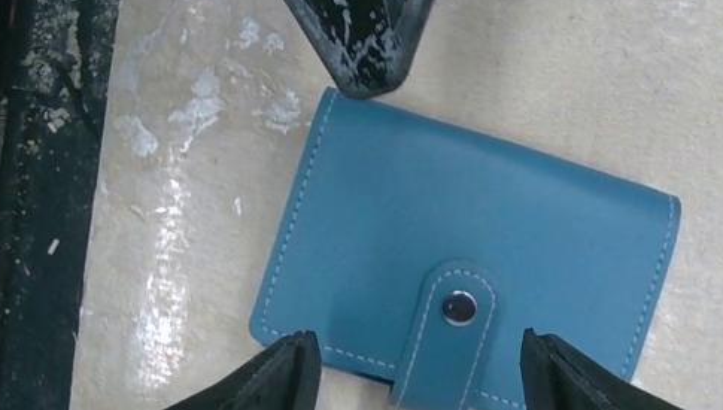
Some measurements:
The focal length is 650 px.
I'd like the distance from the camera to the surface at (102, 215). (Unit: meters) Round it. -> 0.20 meters.
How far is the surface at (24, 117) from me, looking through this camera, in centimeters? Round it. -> 22 centimeters.
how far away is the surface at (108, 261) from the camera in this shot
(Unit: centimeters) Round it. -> 20 centimeters.
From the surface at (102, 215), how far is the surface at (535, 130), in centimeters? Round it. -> 13 centimeters.
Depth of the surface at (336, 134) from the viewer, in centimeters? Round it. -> 17 centimeters.
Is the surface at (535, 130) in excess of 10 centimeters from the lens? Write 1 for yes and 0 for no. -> 1
